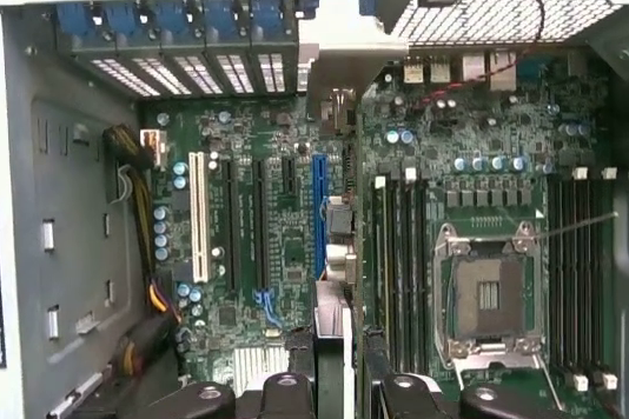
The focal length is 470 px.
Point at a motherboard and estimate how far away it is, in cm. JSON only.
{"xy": [481, 181], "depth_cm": 32.1}
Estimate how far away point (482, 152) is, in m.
0.32
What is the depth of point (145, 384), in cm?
25.0
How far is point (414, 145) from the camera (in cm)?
31.9
